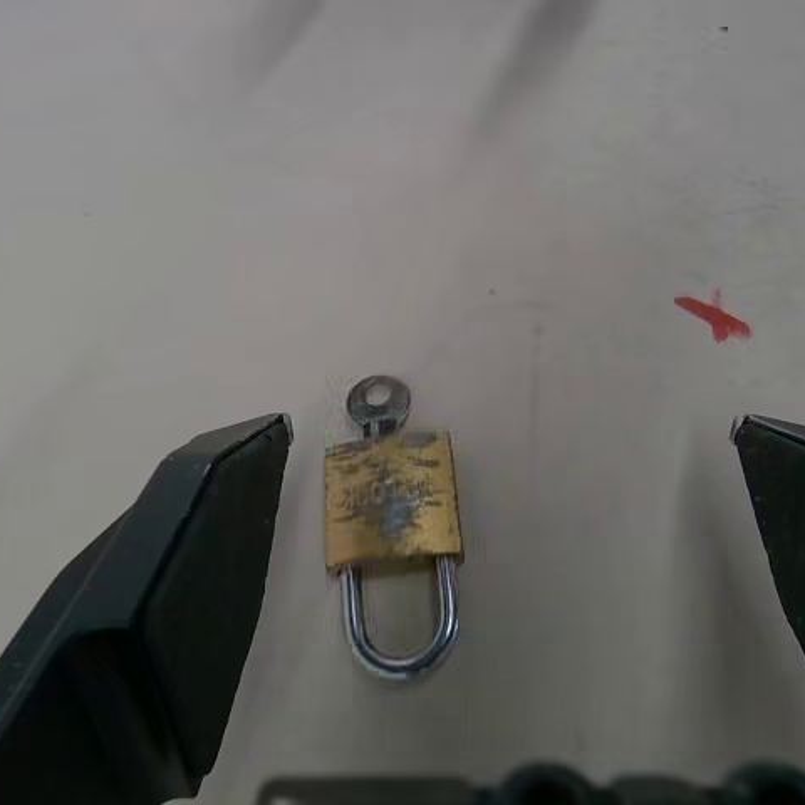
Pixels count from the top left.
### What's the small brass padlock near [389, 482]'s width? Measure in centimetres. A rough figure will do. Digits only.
2

